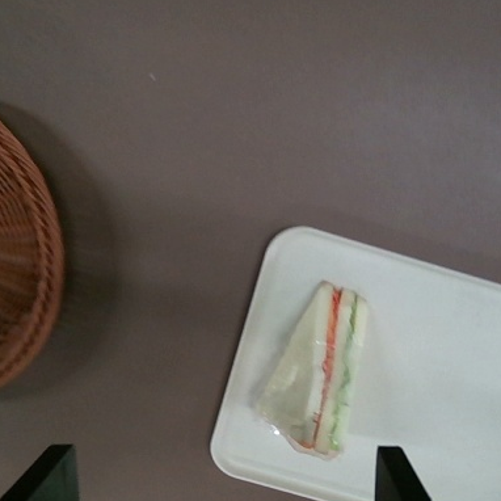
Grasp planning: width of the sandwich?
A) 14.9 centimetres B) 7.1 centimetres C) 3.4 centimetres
B
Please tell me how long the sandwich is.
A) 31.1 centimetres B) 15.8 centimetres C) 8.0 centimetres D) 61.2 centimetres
B
